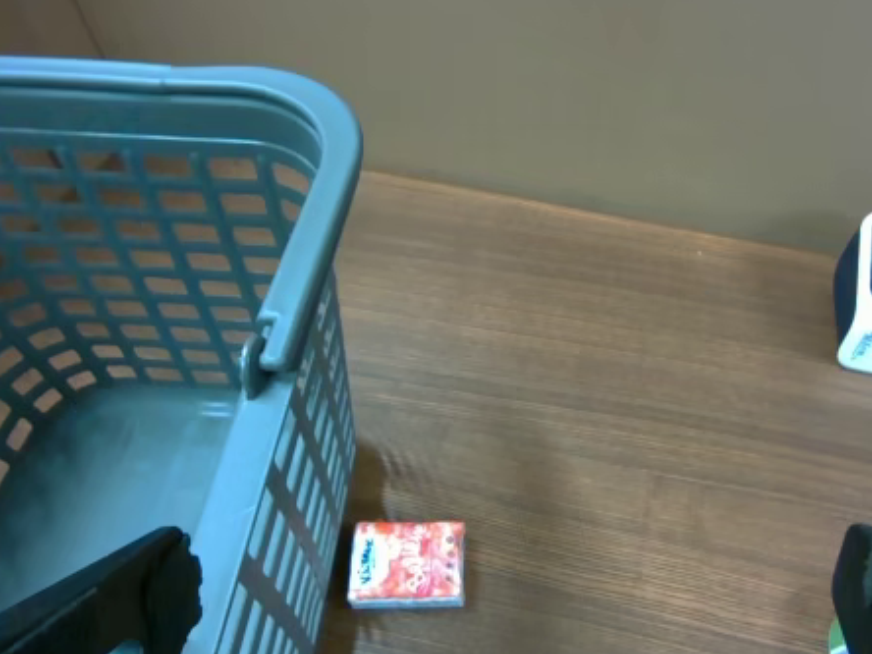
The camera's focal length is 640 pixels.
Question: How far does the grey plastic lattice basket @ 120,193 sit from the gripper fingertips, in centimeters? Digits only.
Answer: 36.1

